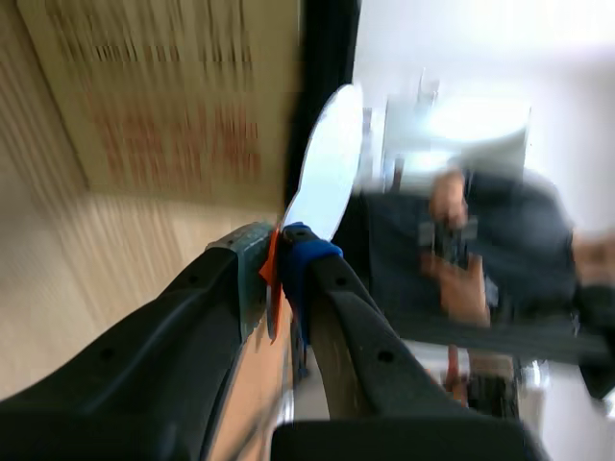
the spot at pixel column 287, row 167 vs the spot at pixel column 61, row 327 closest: The spot at pixel column 287, row 167.
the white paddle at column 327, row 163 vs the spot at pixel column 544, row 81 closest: The white paddle at column 327, row 163.
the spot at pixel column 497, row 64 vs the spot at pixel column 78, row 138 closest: The spot at pixel column 78, row 138.
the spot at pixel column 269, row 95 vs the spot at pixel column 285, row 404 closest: The spot at pixel column 269, row 95.
